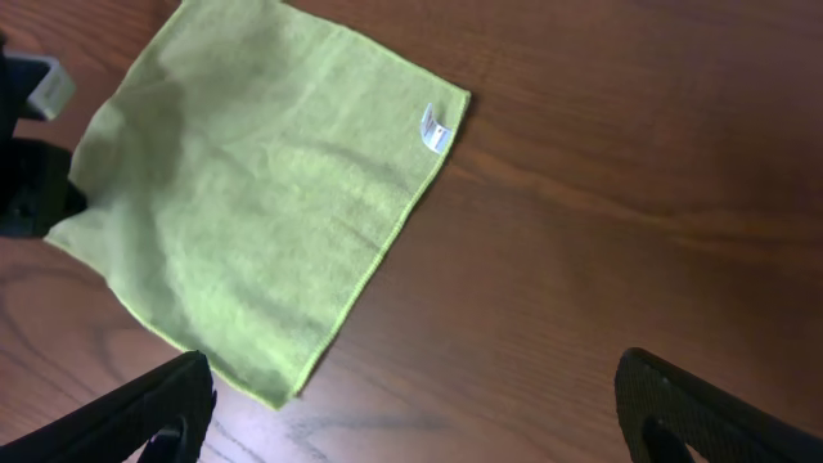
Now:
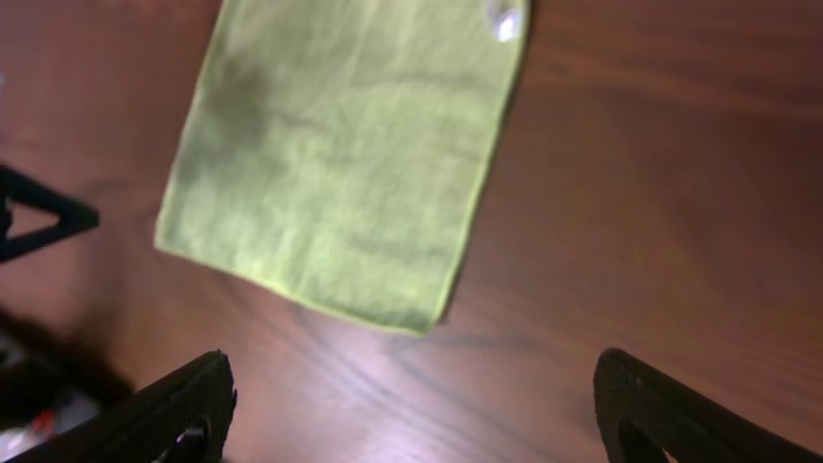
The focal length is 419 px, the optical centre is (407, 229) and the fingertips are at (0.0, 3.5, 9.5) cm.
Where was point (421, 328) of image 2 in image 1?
[280, 397]
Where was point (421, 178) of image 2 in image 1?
[319, 249]
